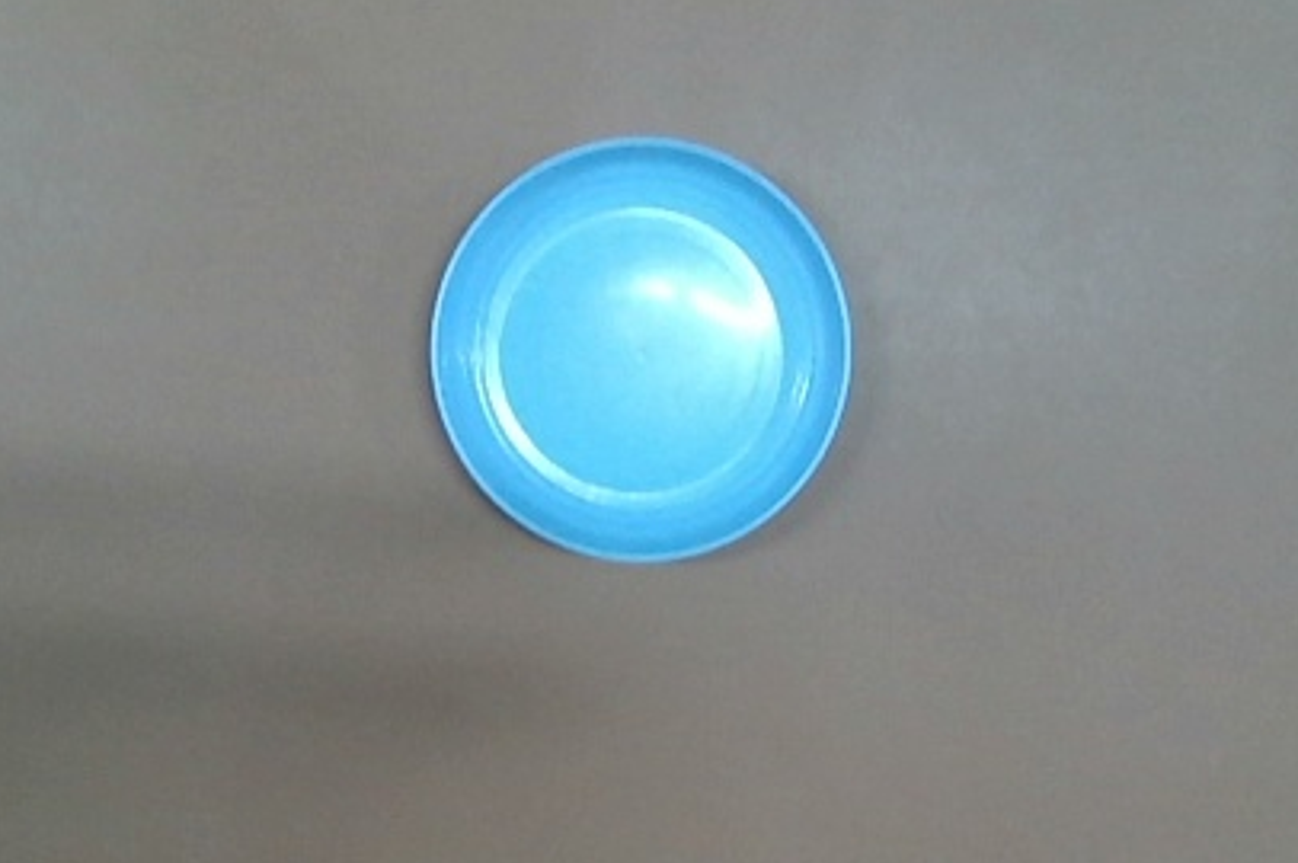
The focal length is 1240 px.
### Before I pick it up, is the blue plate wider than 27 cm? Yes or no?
no

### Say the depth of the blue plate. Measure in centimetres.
60.0 cm

